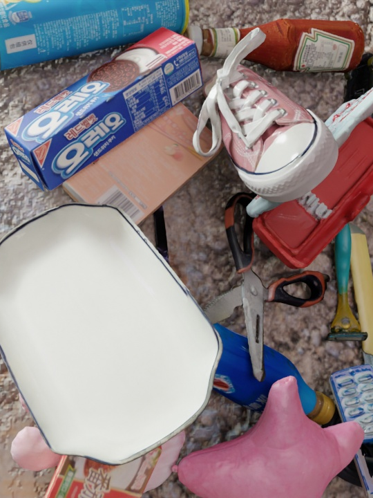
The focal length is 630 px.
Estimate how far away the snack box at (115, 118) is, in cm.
63.4
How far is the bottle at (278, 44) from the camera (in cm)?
72.2
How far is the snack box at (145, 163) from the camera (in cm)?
65.8
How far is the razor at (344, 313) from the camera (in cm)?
69.5
